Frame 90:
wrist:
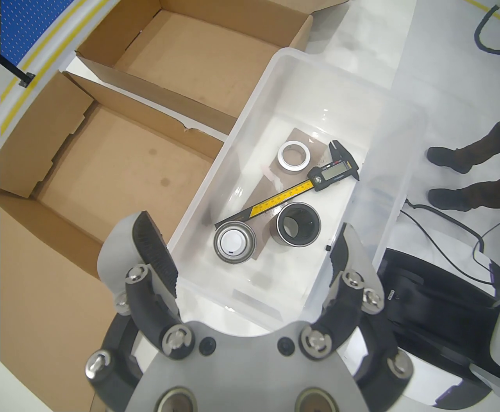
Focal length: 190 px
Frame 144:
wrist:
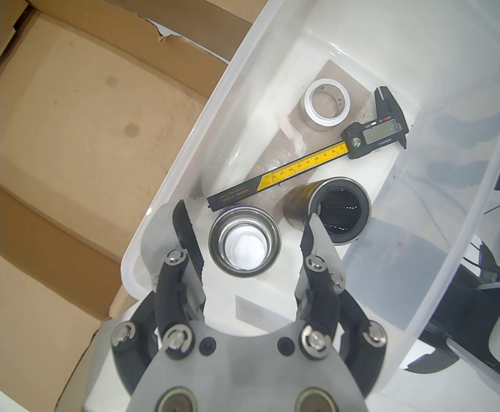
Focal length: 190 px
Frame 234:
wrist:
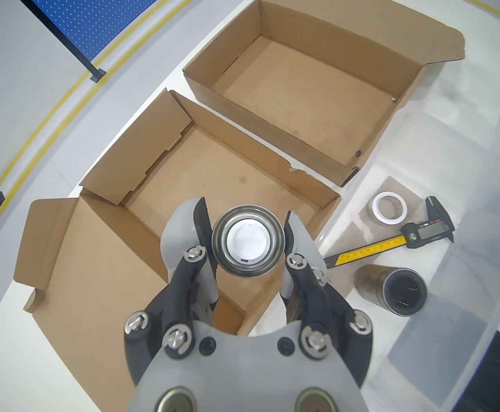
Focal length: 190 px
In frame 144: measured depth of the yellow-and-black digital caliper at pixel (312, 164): 20 centimeters
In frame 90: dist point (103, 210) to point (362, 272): 35 centimeters
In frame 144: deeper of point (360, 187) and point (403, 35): Point (403, 35)
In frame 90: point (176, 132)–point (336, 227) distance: 28 centimeters
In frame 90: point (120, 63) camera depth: 33 centimeters
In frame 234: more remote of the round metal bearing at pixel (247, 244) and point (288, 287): The round metal bearing at pixel (247, 244)
